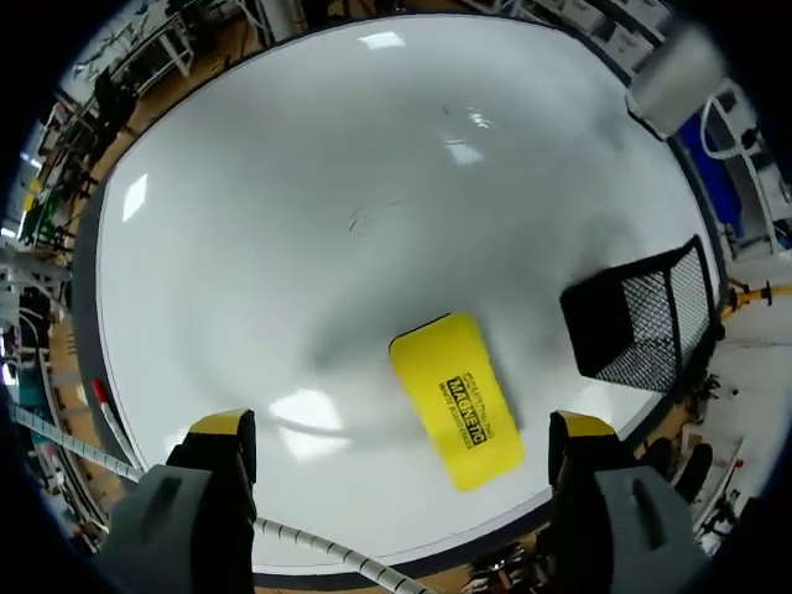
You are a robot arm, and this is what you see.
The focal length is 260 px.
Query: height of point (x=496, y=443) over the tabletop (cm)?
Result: 2.6 cm
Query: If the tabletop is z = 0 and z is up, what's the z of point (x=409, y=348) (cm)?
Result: 2.1 cm
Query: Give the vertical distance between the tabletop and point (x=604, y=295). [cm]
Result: 1.5 cm
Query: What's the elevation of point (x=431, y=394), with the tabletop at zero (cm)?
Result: 2.3 cm
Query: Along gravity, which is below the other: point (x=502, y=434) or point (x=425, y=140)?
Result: point (x=425, y=140)
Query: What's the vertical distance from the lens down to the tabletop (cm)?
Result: 16.3 cm
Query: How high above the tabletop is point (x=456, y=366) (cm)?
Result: 2.3 cm
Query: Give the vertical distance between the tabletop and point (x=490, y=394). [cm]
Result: 2.4 cm
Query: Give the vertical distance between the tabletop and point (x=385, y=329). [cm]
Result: 0.0 cm
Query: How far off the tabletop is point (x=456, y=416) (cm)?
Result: 2.5 cm
